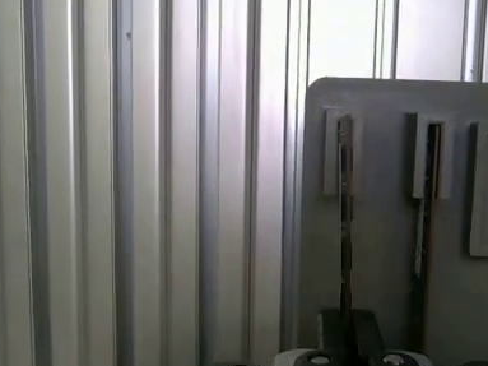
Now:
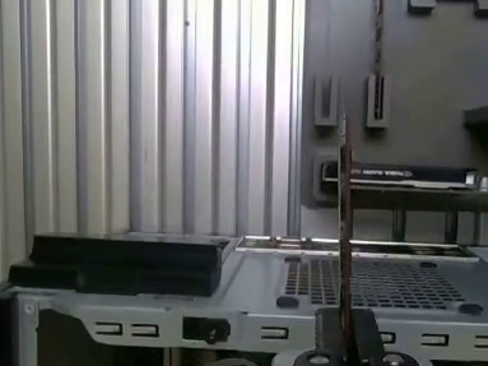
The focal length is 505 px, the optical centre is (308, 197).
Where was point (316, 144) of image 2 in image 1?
out of view
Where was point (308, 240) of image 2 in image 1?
out of view
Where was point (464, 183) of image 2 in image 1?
out of view
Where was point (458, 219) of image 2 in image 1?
out of view
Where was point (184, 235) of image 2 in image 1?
out of view
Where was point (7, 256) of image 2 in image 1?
out of view
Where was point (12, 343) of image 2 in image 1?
out of view
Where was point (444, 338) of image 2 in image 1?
out of view
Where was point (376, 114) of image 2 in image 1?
out of view
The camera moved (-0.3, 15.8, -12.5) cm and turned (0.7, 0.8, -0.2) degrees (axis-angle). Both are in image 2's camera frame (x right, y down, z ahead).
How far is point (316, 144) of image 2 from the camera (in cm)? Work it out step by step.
Match in image 1: out of view, so can't triangulate
Estimated depth ≈ 36.1 cm
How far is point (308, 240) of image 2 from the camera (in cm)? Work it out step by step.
Match in image 1: out of view, so can't triangulate
Estimated depth ≈ 36.2 cm
